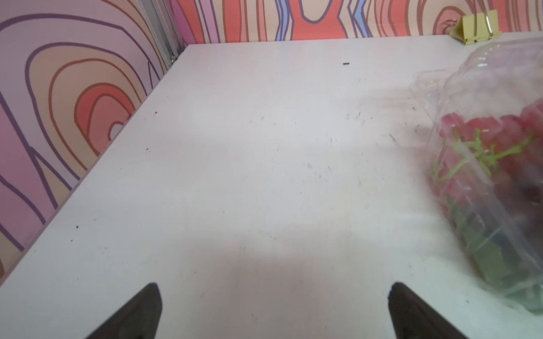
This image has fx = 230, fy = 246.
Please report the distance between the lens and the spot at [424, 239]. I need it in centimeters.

16.6

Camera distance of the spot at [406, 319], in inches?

3.3

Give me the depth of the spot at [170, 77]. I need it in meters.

0.349

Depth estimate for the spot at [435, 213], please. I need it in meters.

0.176

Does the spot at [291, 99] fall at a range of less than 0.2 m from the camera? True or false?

False.

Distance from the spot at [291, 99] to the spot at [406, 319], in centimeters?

24.0

